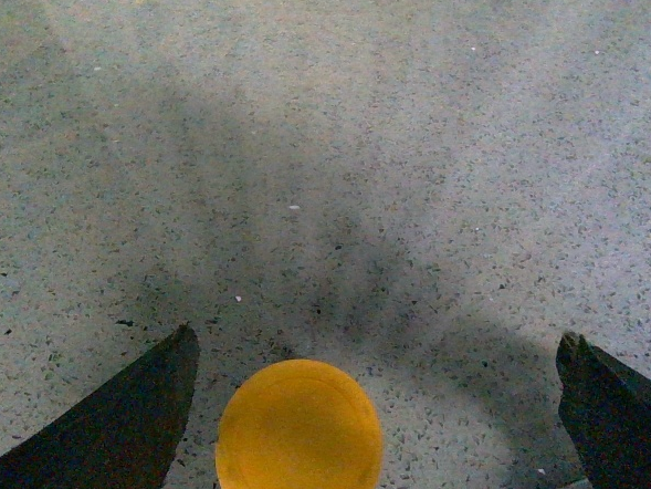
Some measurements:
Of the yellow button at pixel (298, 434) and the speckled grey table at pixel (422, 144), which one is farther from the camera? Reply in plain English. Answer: Of the pair the speckled grey table at pixel (422, 144) and the yellow button at pixel (298, 434), the one farther out is the speckled grey table.
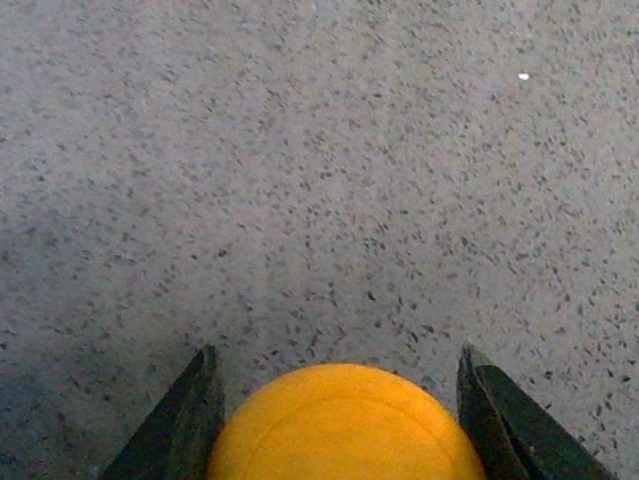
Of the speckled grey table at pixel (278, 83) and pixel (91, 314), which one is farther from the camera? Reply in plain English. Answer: Of the pair pixel (91, 314) and the speckled grey table at pixel (278, 83), the one farther out is the speckled grey table at pixel (278, 83).
